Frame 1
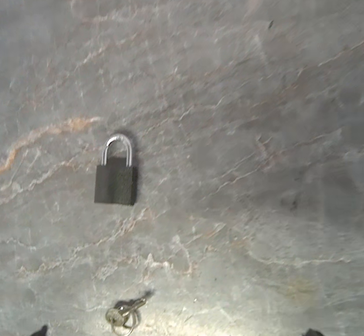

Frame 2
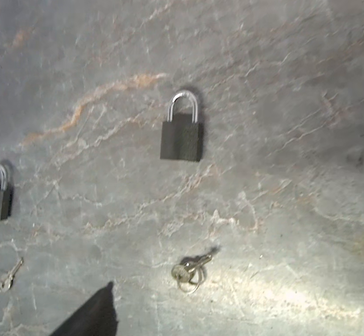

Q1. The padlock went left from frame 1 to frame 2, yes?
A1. no

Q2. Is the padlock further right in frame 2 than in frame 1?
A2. yes

